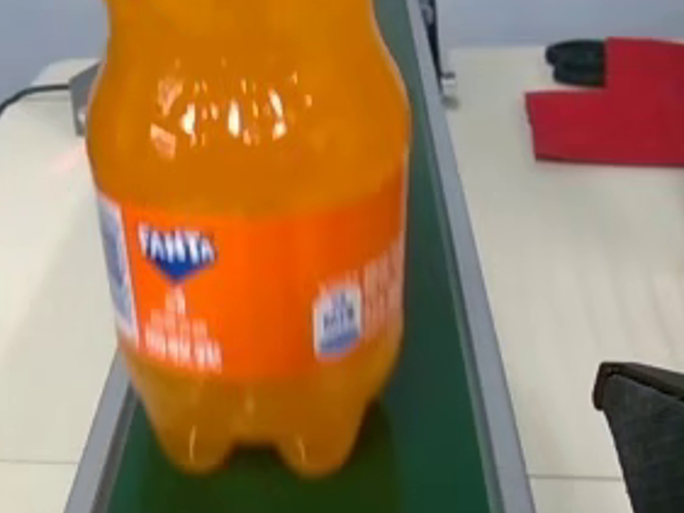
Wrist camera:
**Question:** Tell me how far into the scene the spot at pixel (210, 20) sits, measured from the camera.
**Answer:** 0.161 metres

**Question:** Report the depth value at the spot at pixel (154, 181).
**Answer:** 0.169 metres

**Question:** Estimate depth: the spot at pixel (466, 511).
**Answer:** 0.185 metres

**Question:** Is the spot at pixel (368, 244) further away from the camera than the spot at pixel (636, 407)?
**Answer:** yes

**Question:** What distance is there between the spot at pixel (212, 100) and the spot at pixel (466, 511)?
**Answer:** 0.090 metres

